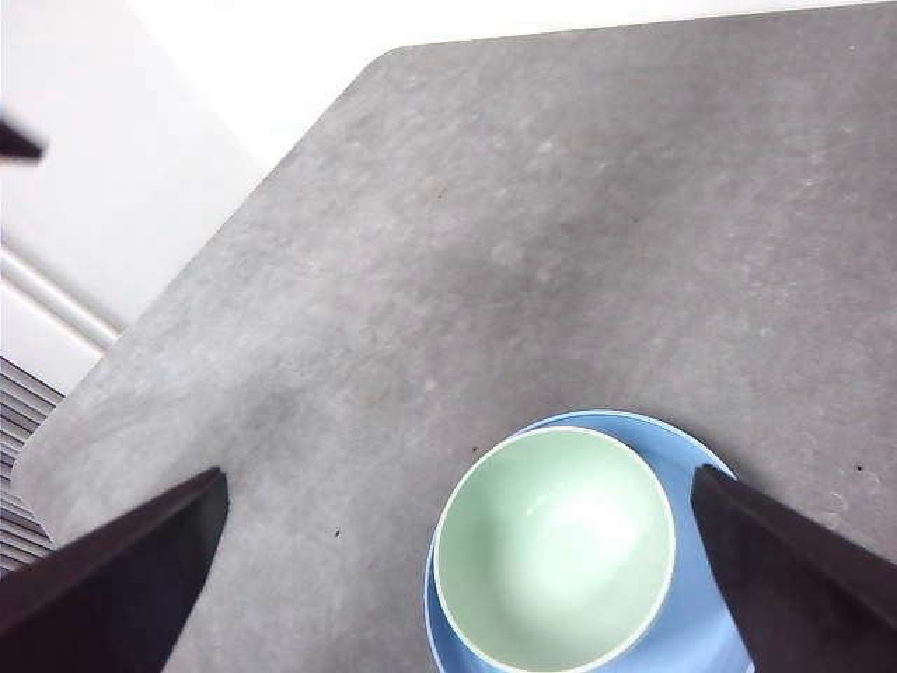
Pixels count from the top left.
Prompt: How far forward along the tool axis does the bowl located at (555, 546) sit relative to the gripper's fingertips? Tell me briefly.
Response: About 21.6 centimeters.

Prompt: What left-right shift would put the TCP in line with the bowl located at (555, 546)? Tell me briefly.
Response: Around 5.9 centimeters right.

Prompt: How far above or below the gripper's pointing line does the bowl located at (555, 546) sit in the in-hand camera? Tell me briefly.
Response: 19.3 centimeters down in the wrist view.

